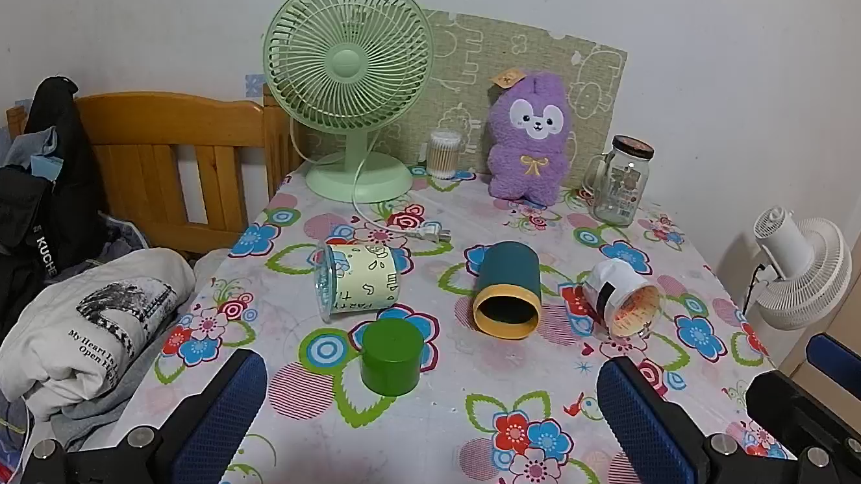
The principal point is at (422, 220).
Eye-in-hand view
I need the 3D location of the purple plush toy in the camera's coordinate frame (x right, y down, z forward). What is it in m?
[0.160, -0.191, 0.614]
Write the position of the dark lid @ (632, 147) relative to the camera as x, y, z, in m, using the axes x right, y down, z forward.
[0.322, -0.145, 0.563]
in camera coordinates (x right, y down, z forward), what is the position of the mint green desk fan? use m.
[-0.097, -0.225, 0.434]
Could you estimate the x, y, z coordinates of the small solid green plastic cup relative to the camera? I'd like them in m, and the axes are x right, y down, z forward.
[-0.030, 0.086, 0.310]
